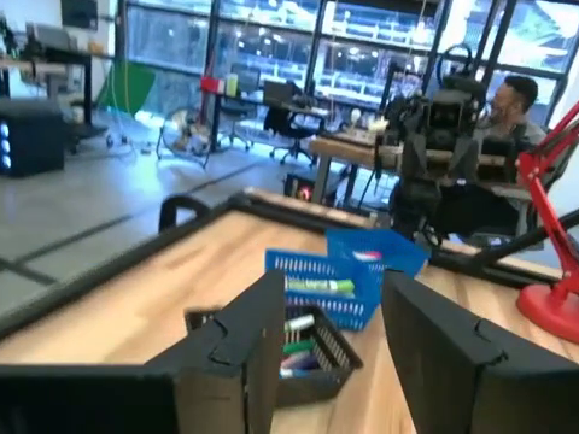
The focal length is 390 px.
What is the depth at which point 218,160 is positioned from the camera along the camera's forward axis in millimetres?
4878

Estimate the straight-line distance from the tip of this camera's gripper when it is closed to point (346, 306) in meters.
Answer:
0.393

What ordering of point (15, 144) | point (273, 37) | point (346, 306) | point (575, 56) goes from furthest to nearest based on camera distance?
point (273, 37) > point (575, 56) > point (15, 144) > point (346, 306)

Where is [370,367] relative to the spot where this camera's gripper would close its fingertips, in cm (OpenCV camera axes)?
(8.2, 15.5, 34.1)

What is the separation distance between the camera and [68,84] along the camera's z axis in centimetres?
429.2

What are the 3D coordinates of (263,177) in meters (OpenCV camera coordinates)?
(-0.293, -0.445, 4.492)

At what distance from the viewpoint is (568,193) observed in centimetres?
327.2

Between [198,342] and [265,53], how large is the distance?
474.2 cm

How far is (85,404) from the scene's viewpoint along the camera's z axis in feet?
0.119

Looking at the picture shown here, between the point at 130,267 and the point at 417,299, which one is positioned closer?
the point at 417,299

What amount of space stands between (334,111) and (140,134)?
2.467 m

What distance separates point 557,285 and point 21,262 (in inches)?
93.71

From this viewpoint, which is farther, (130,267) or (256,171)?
(256,171)

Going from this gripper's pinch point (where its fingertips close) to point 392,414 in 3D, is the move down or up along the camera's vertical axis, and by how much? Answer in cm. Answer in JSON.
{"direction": "down", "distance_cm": 17.9}

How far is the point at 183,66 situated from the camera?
473.2 cm

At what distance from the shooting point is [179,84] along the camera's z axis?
4812 mm

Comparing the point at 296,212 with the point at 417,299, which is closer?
the point at 417,299

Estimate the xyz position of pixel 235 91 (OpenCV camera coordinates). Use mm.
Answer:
(-589, -1388, 4339)

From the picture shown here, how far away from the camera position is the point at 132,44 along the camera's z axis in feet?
15.889

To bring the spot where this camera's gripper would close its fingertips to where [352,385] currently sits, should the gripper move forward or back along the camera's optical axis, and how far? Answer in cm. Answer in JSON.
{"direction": "forward", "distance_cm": 30.8}

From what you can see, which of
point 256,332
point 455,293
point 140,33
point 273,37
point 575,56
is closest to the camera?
point 256,332

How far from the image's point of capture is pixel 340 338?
401mm

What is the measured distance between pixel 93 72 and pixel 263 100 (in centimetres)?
238.8

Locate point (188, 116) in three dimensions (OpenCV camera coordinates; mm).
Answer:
(-1185, -1186, 4650)

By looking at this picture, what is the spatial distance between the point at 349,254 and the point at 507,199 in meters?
1.602

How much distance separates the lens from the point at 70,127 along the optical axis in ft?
13.490

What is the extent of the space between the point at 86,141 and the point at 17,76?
103.9 cm
